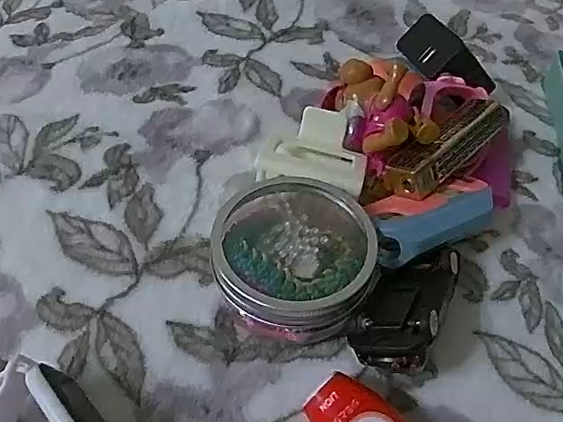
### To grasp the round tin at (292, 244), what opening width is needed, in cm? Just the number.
6.6

